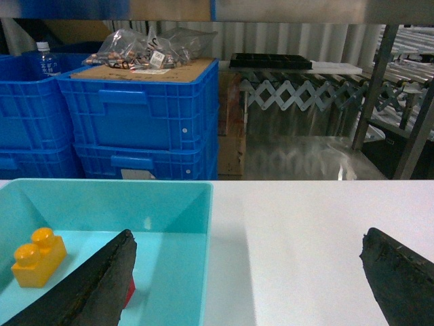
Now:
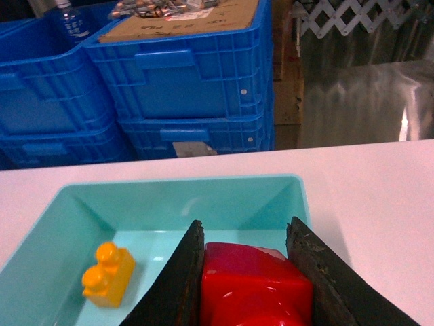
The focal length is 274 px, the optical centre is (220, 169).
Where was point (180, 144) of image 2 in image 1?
[128, 171]
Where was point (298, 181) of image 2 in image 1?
[210, 188]
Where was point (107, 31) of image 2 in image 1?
[79, 71]
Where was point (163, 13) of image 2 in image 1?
[129, 66]
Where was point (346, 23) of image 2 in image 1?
[284, 101]
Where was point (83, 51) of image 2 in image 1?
[54, 82]
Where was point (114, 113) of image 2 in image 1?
[71, 138]
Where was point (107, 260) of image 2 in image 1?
[42, 241]
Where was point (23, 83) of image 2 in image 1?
out of view
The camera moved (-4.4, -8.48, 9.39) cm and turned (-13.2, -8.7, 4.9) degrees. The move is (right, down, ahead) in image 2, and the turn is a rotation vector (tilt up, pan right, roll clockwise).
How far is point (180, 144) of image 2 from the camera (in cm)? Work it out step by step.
Same point in image 1: (128, 171)
Lens distortion: small
With the camera's turn undone = (128, 171) rotated by (13.2, 8.7, -4.9) degrees = (169, 114)
Shift in y = 114 − 144 = -30 px
Pixels from centre = 114 − 169 = -55 px
Depth = (focal length × move down − pixels from centre × move ahead) ÷ shift = (274 × (-8.48) − (-55) × 9.39) ÷ (-30) = (-2323.52 − (-516.45)) ÷ (-30) = -1807.07 ÷ (-30) = 60.2 cm
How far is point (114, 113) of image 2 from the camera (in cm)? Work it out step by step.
Same point in image 1: (71, 138)
Lens distortion: small
With the camera's turn undone = (71, 138) rotated by (13.2, 8.7, -4.9) degrees = (111, 87)
Shift in y = 87 − 113 = -26 px
Pixels from centre = 87 − 169 = -82 px
Depth = (focal length × move down − pixels from centre × move ahead) ÷ shift = (274 × (-8.48) − (-82) × 9.39) ÷ (-26) = (-2323.52 − (-769.98)) ÷ (-26) = -1553.54 ÷ (-26) = 59.8 cm
